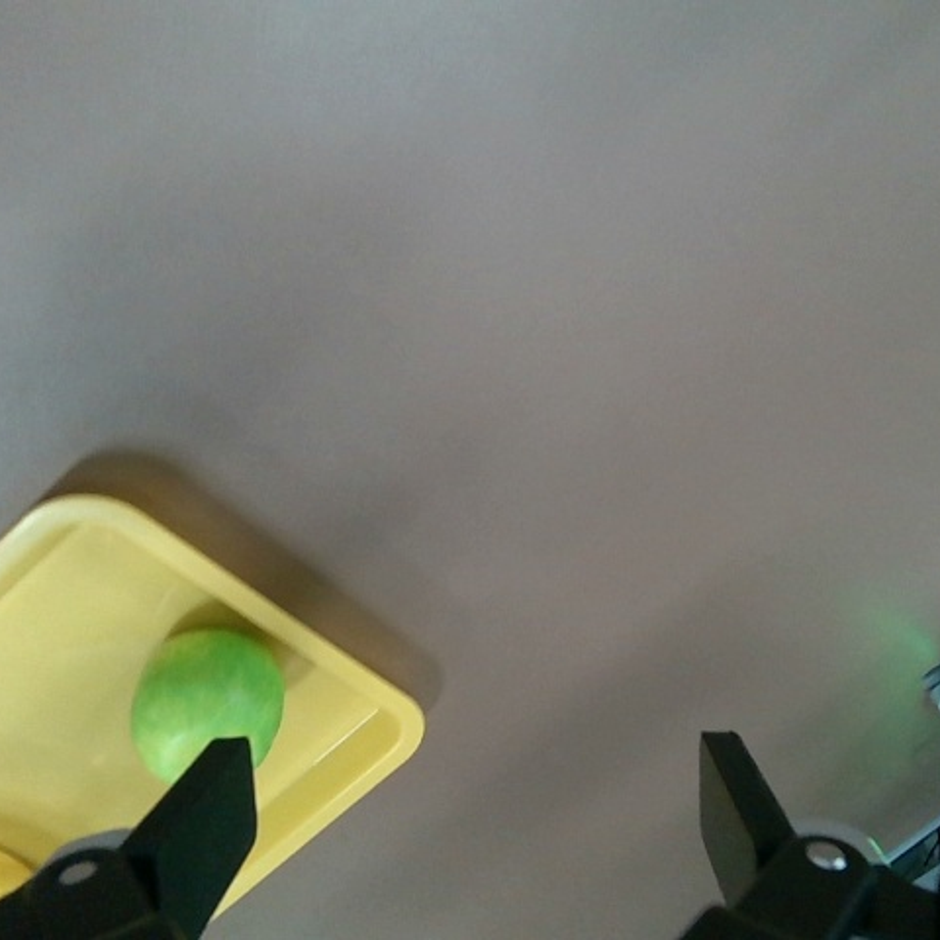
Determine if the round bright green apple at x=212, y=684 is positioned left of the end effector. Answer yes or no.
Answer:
yes
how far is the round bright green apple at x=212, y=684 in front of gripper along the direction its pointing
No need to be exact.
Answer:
23cm
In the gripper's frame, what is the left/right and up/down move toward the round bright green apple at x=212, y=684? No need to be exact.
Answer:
15cm to the left, 8cm down
